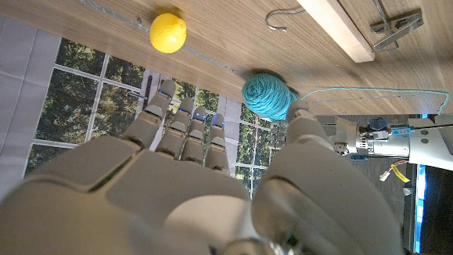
Operator: Can you tell me which is farther away, the lemon at pixel (167, 30) or the yarn at pixel (268, 95)?
Robot: The yarn.
Operator: Can you measure the yarn at pixel (268, 95) to the lemon at pixel (167, 30), in millimetres? A rough figure will do.
Robot: 278 mm.
Operator: The lemon at pixel (167, 30): how wide, in millimetres? A rough figure will do.
Robot: 65 mm.
